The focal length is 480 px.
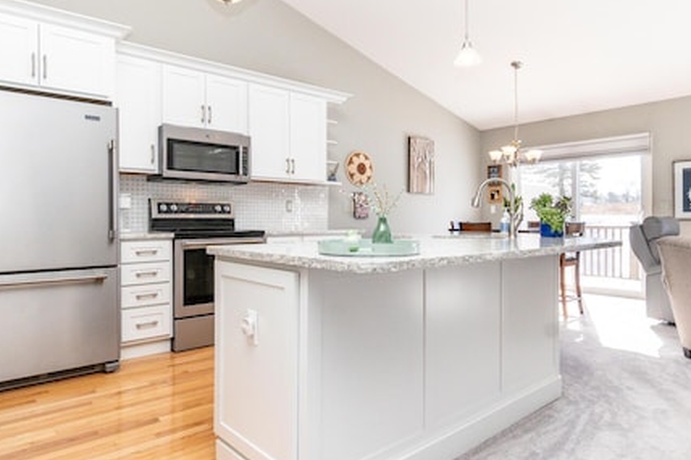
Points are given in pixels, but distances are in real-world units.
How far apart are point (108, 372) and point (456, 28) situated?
4.34 metres

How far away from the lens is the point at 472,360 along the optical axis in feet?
6.81

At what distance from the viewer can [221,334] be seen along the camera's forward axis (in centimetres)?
192

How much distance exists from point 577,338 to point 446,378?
8.05ft

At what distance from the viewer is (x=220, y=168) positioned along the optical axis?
402 cm

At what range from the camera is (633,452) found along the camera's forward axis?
196cm

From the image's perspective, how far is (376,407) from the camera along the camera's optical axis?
5.53 ft

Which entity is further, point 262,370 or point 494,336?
point 494,336

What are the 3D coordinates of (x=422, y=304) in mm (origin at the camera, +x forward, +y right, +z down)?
(1847, 302, 289)

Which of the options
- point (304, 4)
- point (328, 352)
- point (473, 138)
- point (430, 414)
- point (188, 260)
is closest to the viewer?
point (328, 352)

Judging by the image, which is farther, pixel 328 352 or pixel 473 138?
pixel 473 138

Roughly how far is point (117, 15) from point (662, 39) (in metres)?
4.84

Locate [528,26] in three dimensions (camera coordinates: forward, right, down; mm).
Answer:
(4514, 1772, -1956)

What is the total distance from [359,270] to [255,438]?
874 millimetres

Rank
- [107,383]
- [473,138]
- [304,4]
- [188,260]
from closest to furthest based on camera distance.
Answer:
[107,383], [188,260], [304,4], [473,138]

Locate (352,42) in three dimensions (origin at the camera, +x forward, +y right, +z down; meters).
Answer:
(5.56, 0.10, -2.18)

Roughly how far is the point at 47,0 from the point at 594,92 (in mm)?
5587

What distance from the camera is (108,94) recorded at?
3.26m

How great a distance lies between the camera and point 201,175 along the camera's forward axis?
3.90m

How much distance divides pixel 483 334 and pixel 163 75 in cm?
314

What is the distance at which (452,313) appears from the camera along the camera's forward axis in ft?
6.51

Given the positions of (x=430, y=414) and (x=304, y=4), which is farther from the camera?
(x=304, y=4)

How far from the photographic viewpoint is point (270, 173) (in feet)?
14.5
